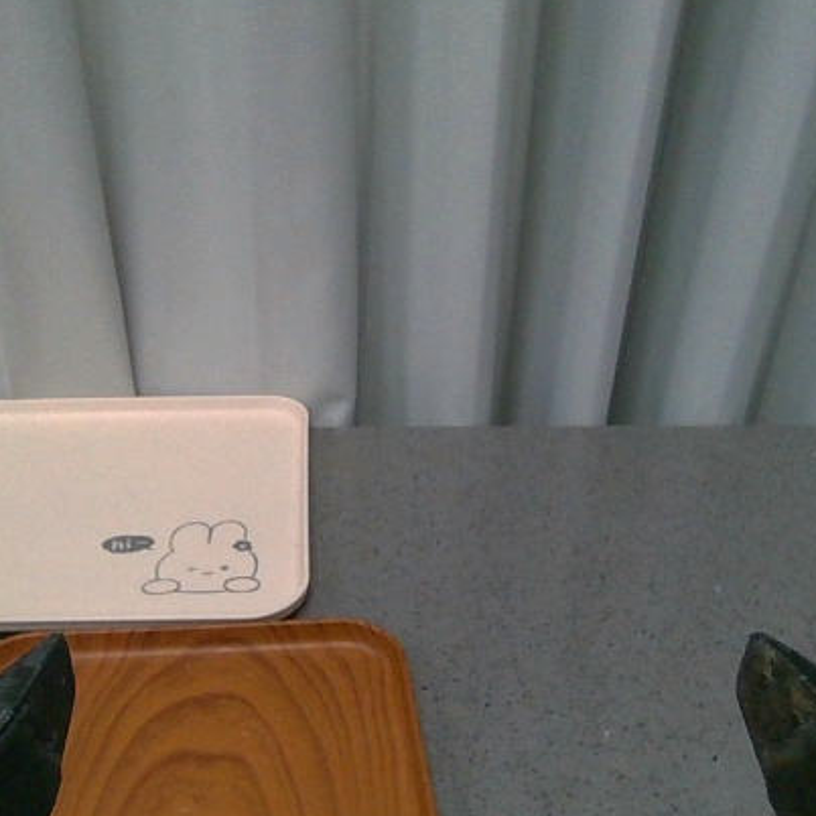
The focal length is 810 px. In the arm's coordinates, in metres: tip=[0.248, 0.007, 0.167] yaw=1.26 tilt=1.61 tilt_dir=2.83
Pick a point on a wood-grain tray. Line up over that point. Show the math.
Wood-grain tray: at (248, 806)
Spot straight below the gripper: below the image
Error right in the image ≈ -0.047 m
Error up in the image ≈ 0.160 m
Image right, in the arm's axes = (cos(yaw), sin(yaw)) = (cos(1.26), sin(1.26)) = (0.306, 0.952)
Image up, in the arm's axes = (-sin(yaw), cos(yaw)) = (-0.952, 0.306)
Move = error right × image right + error up × image up = -0.047 × (0.306, 0.952) + 0.160 × (-0.952, 0.306) = (-0.167, 0.004) m
New position = tip + move = (0.248, 0.007) + (-0.167, 0.004) = (0.081, 0.011) m
Distance to move = √((-0.167)² + 0.004²) = 0.167 m
Lined up before the move (within 0.02 m)? 0.167 ≥ 0.02, so no
